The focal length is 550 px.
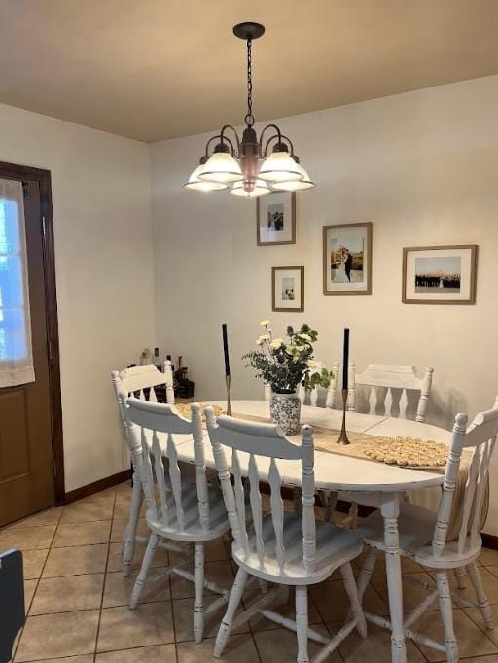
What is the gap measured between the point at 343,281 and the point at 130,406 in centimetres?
171

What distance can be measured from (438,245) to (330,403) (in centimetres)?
110

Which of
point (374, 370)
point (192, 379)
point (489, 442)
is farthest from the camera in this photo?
point (192, 379)

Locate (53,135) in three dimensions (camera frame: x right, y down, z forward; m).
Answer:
(-1.25, -1.26, 3.56)

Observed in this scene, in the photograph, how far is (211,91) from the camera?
308 cm

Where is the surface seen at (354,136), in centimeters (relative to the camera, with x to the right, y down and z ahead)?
(64, -118, 339)

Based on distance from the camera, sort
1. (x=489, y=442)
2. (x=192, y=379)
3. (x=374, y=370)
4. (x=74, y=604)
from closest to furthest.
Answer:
(x=489, y=442)
(x=74, y=604)
(x=374, y=370)
(x=192, y=379)

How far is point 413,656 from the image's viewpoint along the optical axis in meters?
2.20

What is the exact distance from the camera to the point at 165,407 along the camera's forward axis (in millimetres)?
2170

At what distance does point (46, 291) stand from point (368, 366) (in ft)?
6.81

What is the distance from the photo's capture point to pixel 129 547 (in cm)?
277

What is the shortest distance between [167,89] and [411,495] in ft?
8.80

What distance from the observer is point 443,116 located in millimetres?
3076

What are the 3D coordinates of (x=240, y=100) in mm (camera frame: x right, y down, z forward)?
(-49, -1349, 3261)

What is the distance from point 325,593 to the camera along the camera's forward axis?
266 centimetres

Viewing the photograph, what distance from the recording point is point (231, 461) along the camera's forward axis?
2323mm

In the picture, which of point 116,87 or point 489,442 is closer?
point 489,442

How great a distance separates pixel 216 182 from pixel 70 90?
3.97ft

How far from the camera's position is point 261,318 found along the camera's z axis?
3.88m

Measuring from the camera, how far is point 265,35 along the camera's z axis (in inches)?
92.6

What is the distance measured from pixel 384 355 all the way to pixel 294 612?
157 cm

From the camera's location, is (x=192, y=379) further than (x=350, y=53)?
Yes
